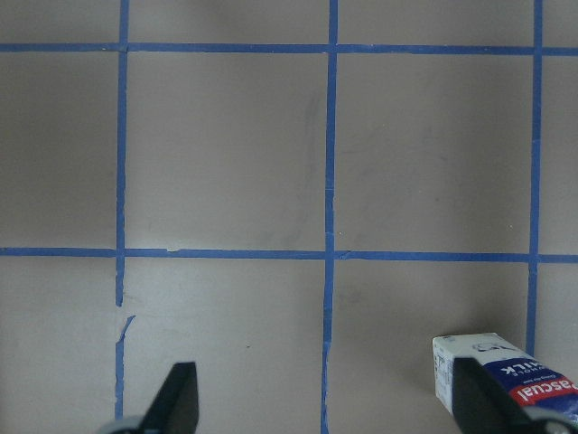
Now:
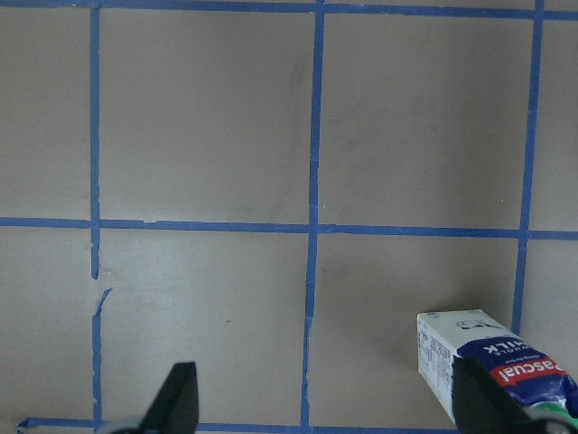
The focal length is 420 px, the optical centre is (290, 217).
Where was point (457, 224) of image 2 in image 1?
[468, 249]
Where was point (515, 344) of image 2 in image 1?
[531, 364]
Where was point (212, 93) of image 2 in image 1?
[233, 128]
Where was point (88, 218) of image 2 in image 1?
[114, 247]
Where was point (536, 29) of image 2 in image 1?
[536, 64]
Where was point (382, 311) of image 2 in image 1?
[398, 335]
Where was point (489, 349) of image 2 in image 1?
[507, 370]
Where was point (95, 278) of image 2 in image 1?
[119, 305]
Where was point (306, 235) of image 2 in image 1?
[323, 261]
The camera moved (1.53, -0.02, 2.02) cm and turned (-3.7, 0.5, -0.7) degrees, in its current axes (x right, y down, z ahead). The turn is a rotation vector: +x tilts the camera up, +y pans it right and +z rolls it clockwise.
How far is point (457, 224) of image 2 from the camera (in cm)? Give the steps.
Match in image 1: (468, 249)
Lens distortion: small
With the camera's turn undone = (468, 249) rotated by (3.7, -0.5, 0.7) degrees = (463, 224)
Disparity in x = 463 - 457 = 6 px, too small to triangulate
Estimated depth ≈ 47.2 cm
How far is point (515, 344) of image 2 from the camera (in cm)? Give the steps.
Match in image 1: (531, 364)
Lens distortion: small
With the camera's turn undone = (531, 364) rotated by (3.7, -0.5, 0.7) degrees = (520, 336)
Disparity in y = 336 - 344 = -8 px, too small to triangulate
Estimated depth ≈ 35.3 cm
